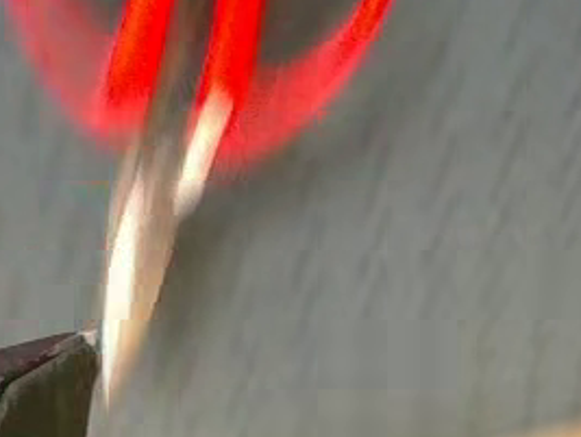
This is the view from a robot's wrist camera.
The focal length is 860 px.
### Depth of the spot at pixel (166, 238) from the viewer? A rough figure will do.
233 mm

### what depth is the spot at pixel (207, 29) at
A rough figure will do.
201 mm

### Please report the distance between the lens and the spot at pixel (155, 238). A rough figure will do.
232 mm

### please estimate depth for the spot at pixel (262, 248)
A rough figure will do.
269 mm

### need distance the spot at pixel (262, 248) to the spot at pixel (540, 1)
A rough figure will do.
109 mm

